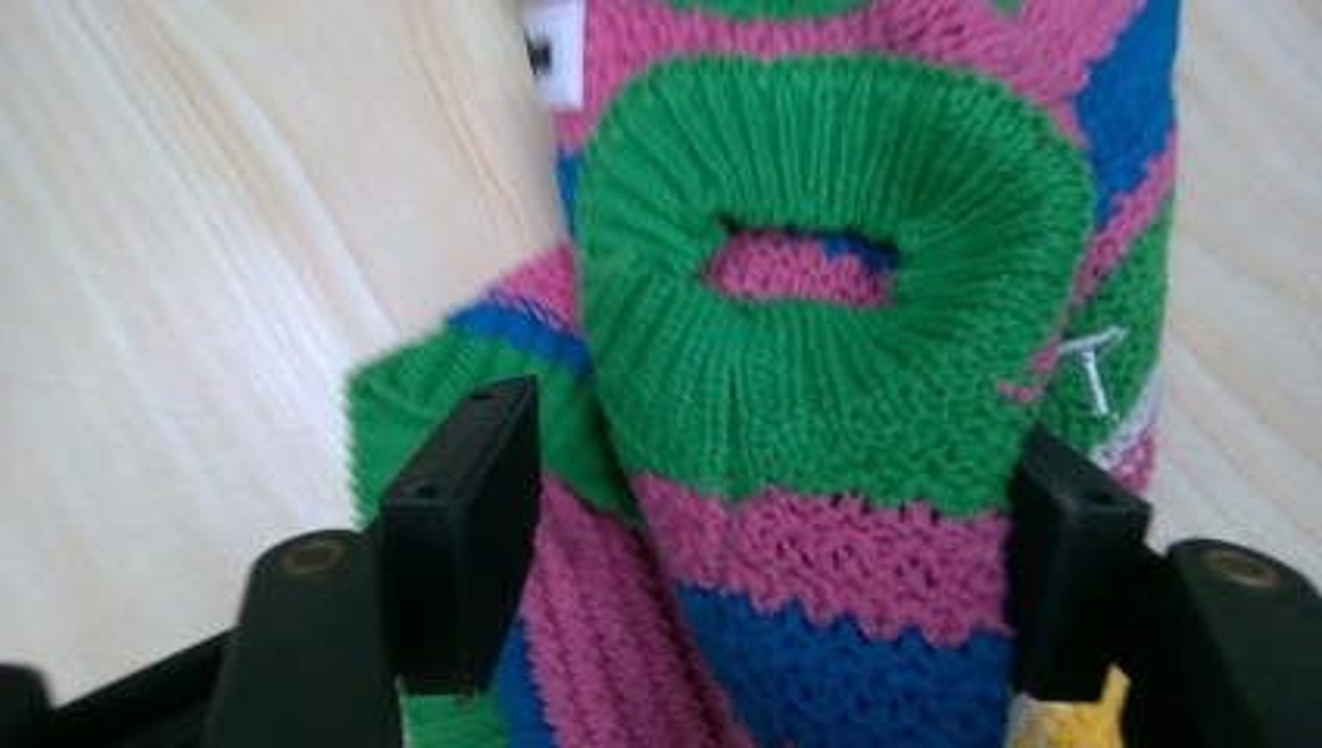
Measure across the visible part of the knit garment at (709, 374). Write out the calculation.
Real size ≈ 12.0 cm
Opposite edges: (353, 374), (1152, 374)
Size in the image = 1152 − 353 = 799 px
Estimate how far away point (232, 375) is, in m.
0.12
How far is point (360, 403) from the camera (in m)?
0.11
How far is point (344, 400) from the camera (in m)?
0.12
